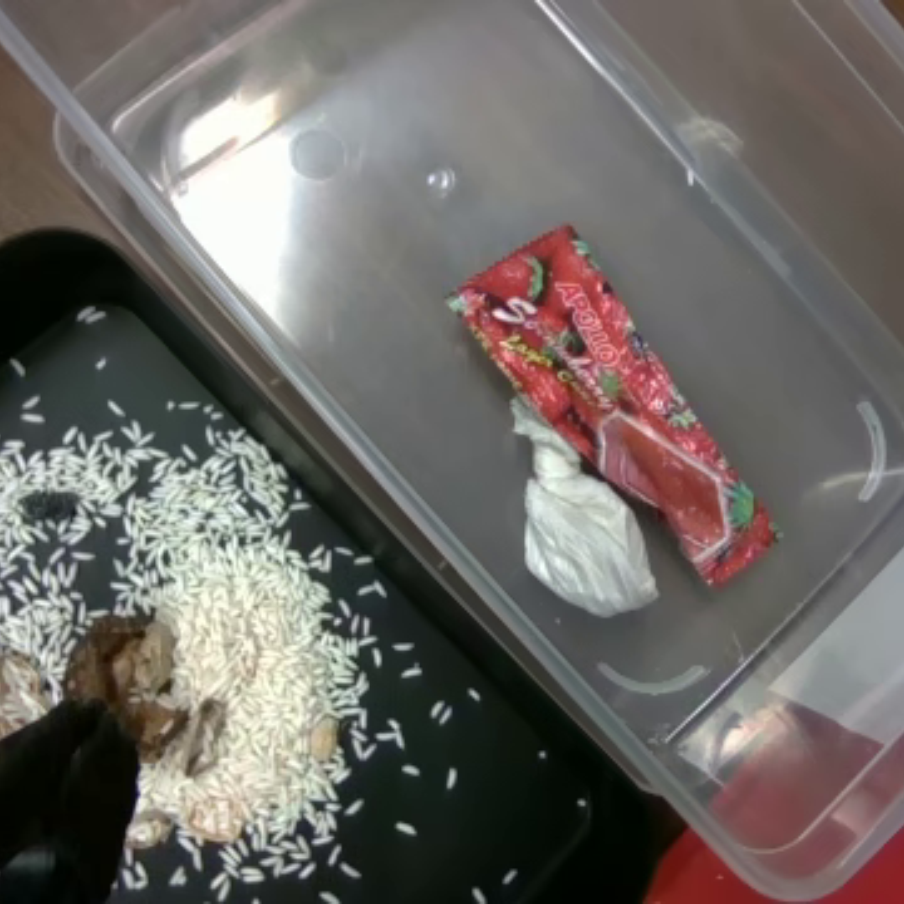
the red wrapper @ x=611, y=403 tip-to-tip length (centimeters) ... 13.6
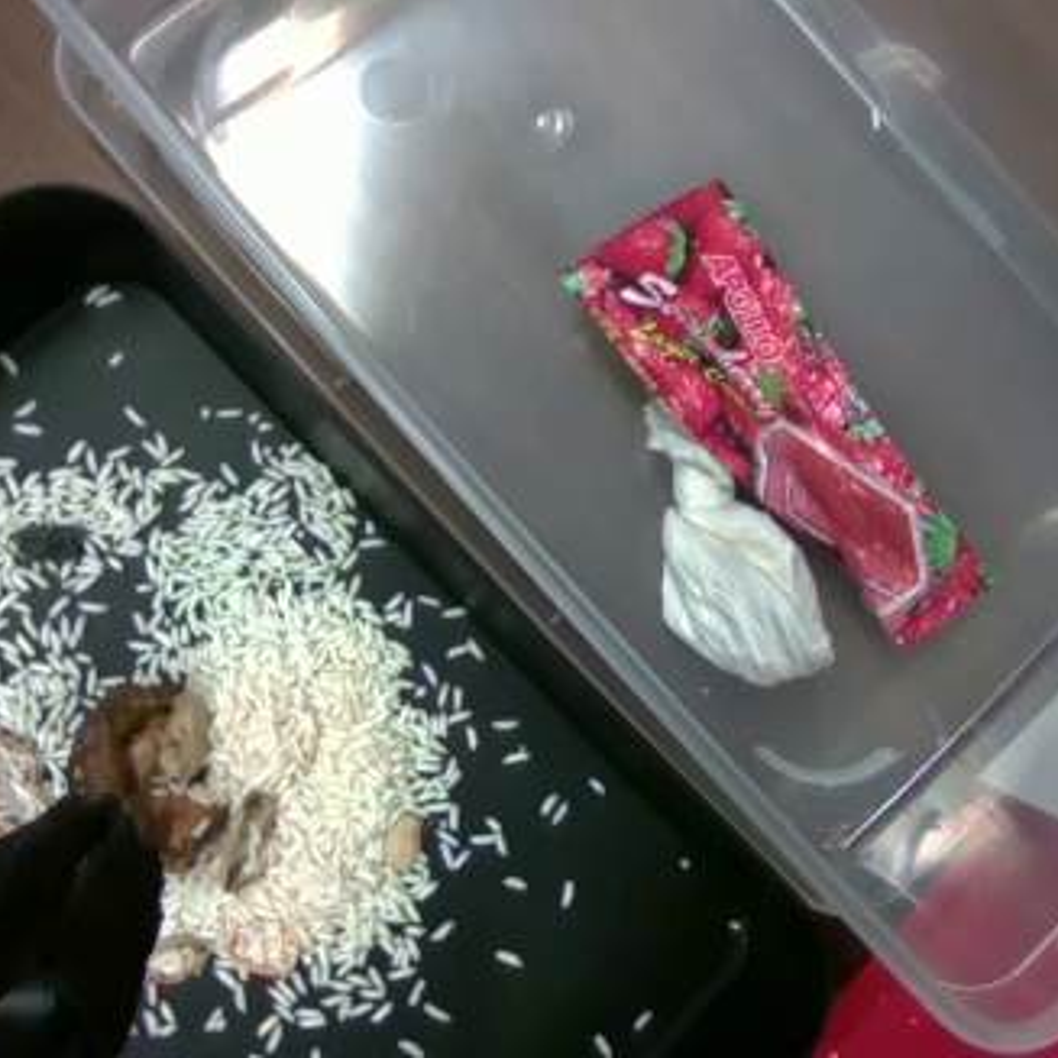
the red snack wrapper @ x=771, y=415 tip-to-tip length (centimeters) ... 13.4
